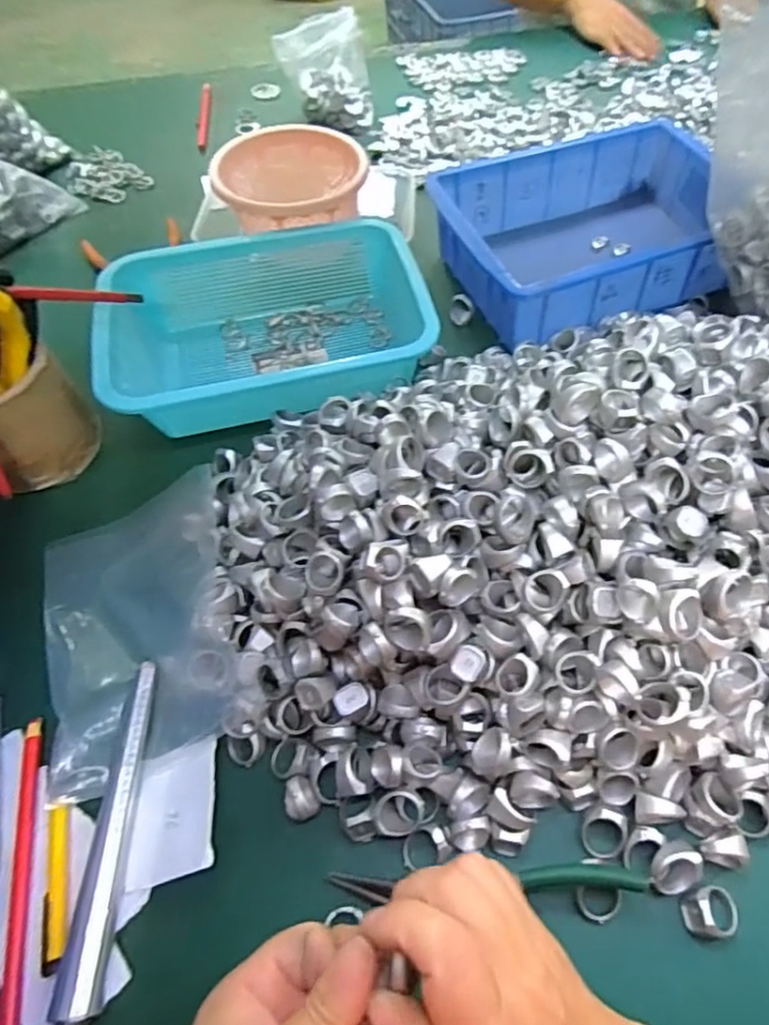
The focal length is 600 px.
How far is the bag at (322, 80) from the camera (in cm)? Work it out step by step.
Edges: (322, 13), (359, 137)
Physical size ~ 16.8 cm
Size in pixels = sqrt((359 - 322)**2 + (137 - 13)**2) = 129 px
Distance = focal length * physical size / size in pixels = 600 * 16.8 / 129 = 78.1 cm
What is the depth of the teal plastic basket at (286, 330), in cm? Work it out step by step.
Edges: (90, 359), (430, 291)
Physical size ~ 30.9 cm
Size in pixels = sqrt((430 - 90)**2 + (359 - 291)**2) = 347 px
Distance = focal length * physical size / size in pixels = 600 * 30.9 / 347 = 53.4 cm
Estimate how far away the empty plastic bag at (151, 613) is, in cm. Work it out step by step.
Edges: (208, 466), (52, 798)
Physical size ~ 25.1 cm
Size in pixels = sqrt((208 - 52)**2 + (798 - 466)**2) = 367 px
Distance = focal length * physical size / size in pixels = 600 * 25.1 / 367 = 41.0 cm
